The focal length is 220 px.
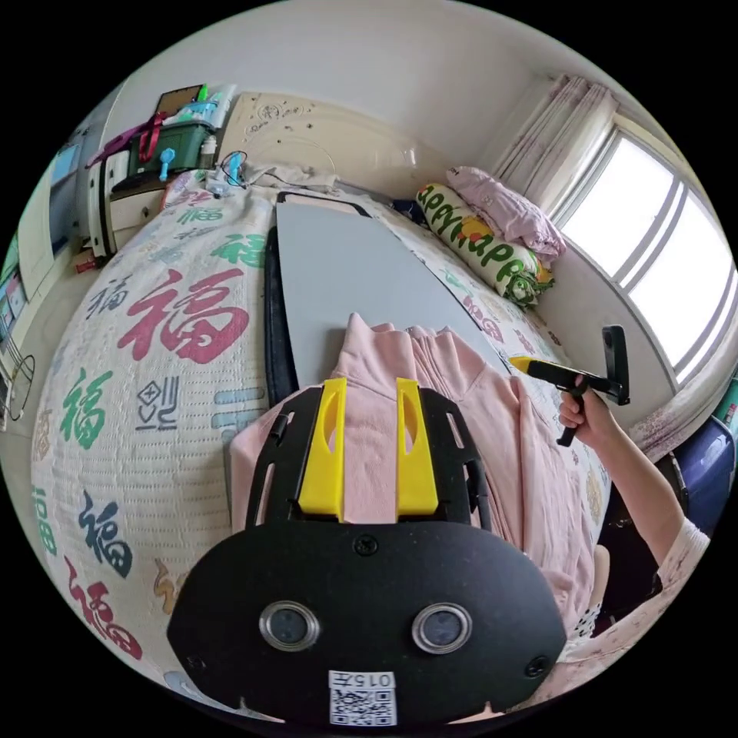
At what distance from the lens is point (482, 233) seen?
107.1 centimetres

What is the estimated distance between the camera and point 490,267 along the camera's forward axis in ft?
3.51

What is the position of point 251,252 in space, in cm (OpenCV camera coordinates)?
(-29.7, -30.8, 43.1)

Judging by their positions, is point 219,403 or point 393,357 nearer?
point 219,403

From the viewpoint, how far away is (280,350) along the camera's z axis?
0.30 meters

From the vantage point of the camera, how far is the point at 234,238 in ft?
1.43

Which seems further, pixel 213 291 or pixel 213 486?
pixel 213 291

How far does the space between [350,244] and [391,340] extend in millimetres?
455

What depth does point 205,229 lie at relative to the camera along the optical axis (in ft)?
1.43

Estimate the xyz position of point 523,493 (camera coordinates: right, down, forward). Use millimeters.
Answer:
(265, 201, 290)

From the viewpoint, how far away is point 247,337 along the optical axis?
0.30 meters

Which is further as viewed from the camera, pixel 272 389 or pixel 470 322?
pixel 470 322

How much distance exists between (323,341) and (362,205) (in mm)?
1292

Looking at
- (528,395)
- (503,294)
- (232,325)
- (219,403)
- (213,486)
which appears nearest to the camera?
(213,486)

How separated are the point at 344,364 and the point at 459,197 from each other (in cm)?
174.6

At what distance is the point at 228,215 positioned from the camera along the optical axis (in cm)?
52.9

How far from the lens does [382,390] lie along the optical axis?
30.3cm

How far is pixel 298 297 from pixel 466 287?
30.52 inches

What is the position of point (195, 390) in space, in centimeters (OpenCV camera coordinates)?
(-22.8, 1.6, 22.3)

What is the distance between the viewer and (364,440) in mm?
259

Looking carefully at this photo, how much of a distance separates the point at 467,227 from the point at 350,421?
150.2cm

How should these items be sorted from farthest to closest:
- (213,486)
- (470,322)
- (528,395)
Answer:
(470,322), (528,395), (213,486)

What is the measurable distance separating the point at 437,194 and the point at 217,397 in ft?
6.22
